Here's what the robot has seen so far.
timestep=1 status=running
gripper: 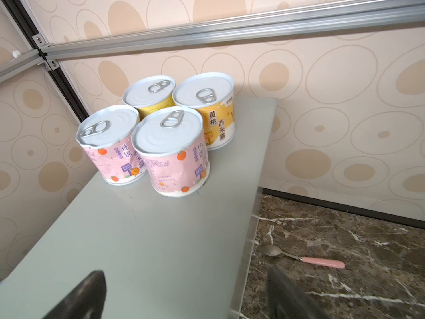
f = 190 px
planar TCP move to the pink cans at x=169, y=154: left by 12mm / up by 21mm
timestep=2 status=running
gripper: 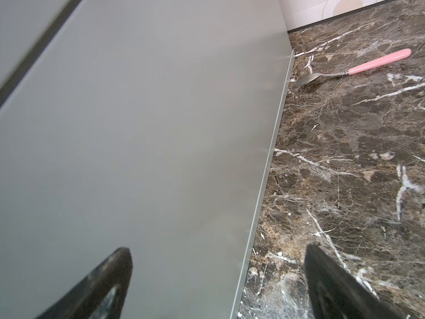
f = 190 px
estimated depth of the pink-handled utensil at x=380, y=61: 321mm
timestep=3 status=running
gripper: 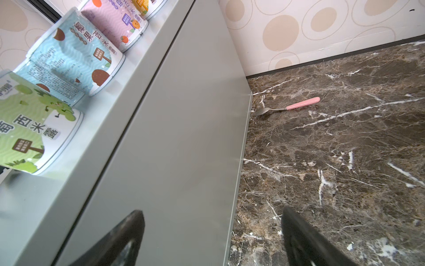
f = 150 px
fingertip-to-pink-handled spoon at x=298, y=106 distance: 426mm
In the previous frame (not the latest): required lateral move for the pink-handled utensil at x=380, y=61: right
